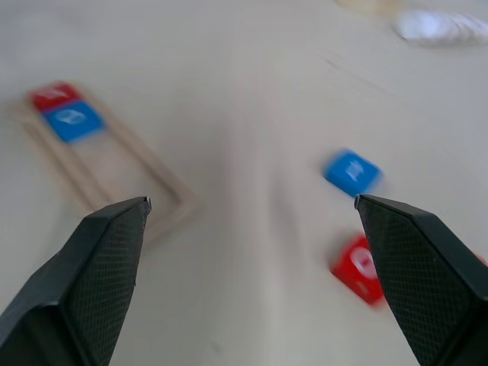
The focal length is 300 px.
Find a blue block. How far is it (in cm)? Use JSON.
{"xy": [351, 173], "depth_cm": 20.8}
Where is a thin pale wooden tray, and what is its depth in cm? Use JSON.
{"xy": [109, 168], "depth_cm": 20.8}
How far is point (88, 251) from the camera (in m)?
0.06
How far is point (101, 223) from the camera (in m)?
0.07
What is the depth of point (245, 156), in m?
0.23
